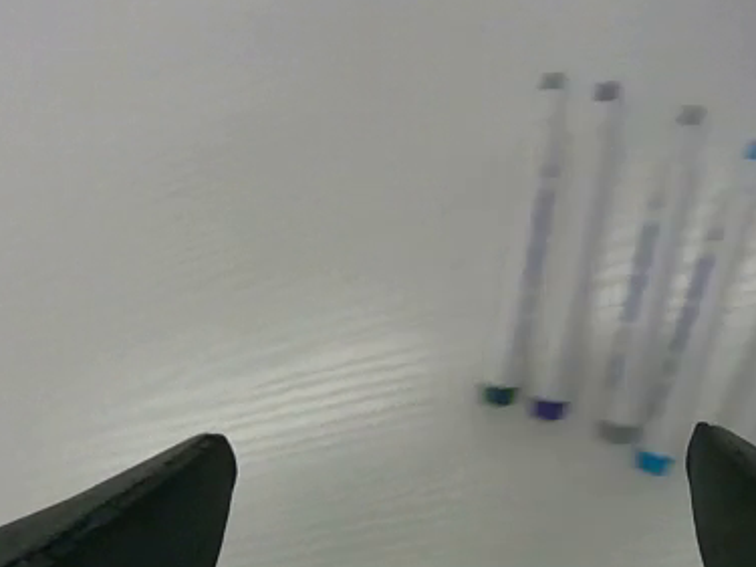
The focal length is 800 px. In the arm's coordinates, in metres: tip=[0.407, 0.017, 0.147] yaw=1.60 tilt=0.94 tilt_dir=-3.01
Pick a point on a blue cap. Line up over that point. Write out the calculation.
Blue cap: pixel (654, 465)
Going straight down, the gripper lands at: (525, 421)
Error right in the image ≈ 0.042 m
Error up in the image ≈ -0.015 m
Image right, in the arm's axes = (cos(yaw), sin(yaw)) = (cos(1.60), sin(1.60)) = (-0.029, 1.000)
Image up, in the arm's axes = (-sin(yaw), cos(yaw)) = (-1.000, -0.029)
Move = error right × image right + error up × image up = 0.042 × (-0.029, 1.000) + (-0.015) × (-1.000, -0.029) = (0.014, 0.042) m
Target = tip + move = (0.407, 0.017) + (0.014, 0.042) = (0.421, 0.059) m
Length of the move = √(0.014² + 0.042²) = 0.044 m
Lined up before the move (within 0.02 m)? 0.044 ≥ 0.02, so no
